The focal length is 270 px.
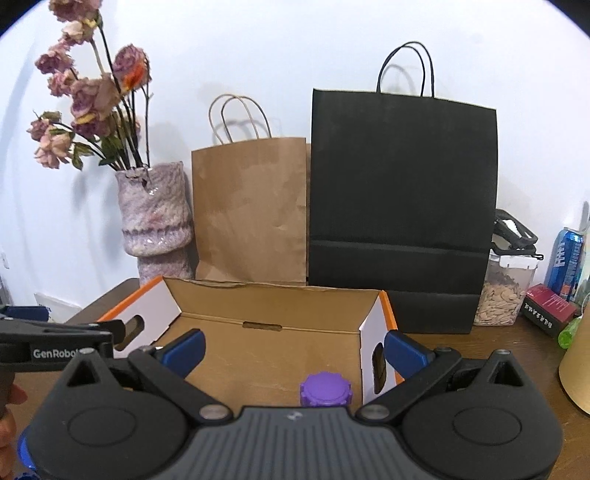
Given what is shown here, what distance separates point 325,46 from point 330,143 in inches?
8.42

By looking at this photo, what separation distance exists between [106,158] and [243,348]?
1.272 ft

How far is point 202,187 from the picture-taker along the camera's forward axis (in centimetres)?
43.1

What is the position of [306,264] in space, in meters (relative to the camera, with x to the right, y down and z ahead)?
(0.016, -0.004, 0.407)

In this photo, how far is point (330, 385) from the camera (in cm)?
25.6

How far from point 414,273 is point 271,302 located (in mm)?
197

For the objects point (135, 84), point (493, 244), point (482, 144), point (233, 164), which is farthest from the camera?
point (233, 164)

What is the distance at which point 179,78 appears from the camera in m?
0.402

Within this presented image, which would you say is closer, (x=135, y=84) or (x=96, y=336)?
(x=96, y=336)

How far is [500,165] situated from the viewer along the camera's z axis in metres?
0.356

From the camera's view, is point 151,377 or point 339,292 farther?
point 339,292

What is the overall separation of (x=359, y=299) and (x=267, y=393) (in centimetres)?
16.5

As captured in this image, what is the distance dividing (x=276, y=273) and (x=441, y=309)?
0.822 feet

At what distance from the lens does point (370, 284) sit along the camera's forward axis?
0.358 m

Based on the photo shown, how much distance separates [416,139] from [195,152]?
35.0 centimetres

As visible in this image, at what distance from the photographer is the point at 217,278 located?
455mm

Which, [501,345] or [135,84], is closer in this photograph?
[135,84]

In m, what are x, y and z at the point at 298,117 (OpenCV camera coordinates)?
(0.005, -0.243, 0.400)

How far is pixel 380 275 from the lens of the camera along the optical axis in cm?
35.1

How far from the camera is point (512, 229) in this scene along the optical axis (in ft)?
1.008

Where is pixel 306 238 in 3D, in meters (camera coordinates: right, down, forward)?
(0.015, -0.041, 0.398)

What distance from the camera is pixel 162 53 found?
383 millimetres

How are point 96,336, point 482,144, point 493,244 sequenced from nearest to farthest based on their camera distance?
point 96,336 < point 482,144 < point 493,244
